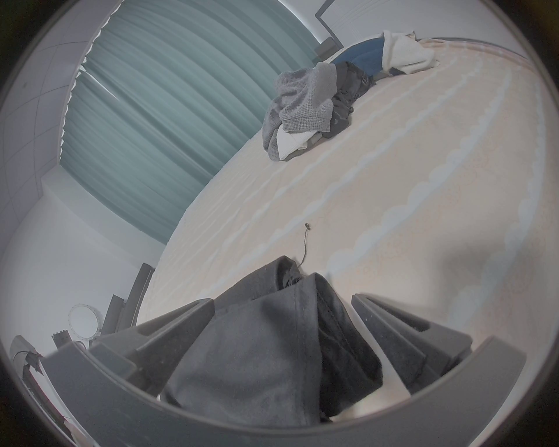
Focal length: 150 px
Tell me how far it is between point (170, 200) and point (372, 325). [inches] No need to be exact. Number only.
87
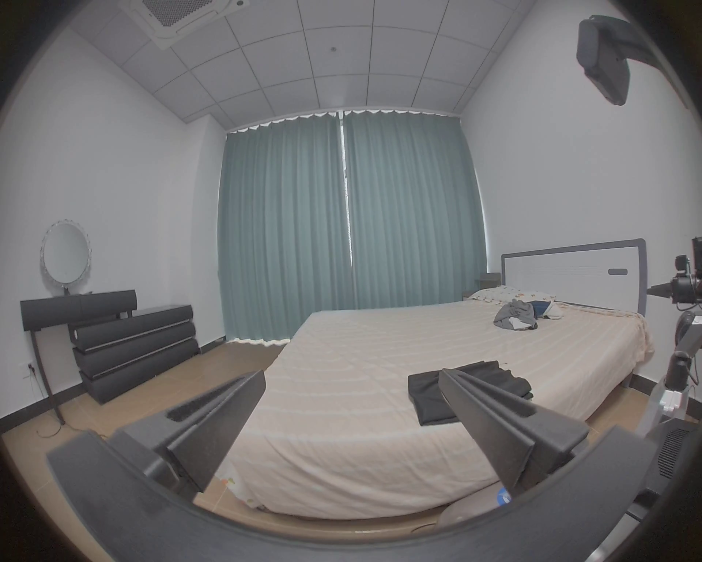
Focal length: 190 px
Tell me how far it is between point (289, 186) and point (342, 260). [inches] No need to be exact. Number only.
43
